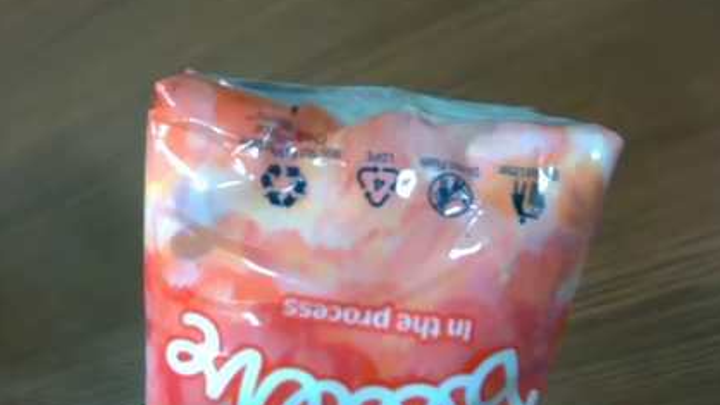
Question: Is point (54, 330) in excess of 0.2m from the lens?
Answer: yes

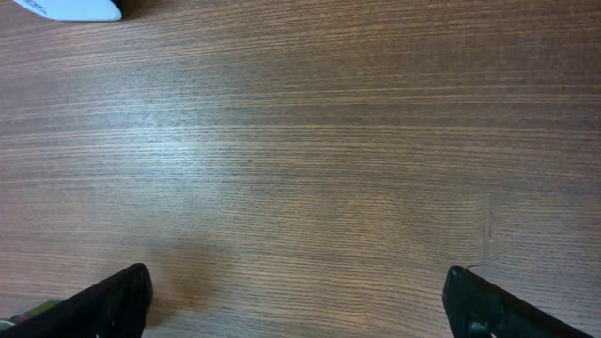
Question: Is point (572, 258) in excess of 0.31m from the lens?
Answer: no

